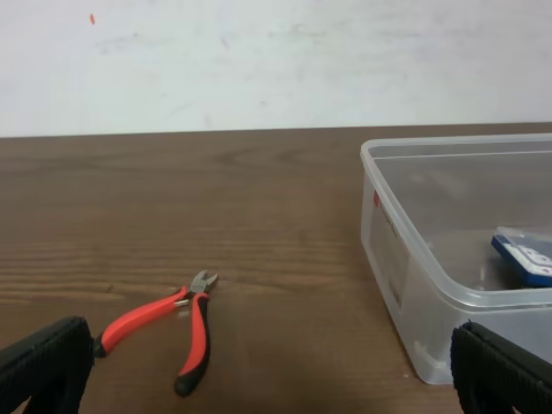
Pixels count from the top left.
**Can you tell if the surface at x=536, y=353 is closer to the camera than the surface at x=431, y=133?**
yep

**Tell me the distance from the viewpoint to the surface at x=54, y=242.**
about 37.0cm

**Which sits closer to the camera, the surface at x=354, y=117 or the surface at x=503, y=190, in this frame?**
the surface at x=503, y=190

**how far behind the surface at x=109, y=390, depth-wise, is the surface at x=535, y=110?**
about 36.3cm

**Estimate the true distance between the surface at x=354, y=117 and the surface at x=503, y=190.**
about 27.8cm

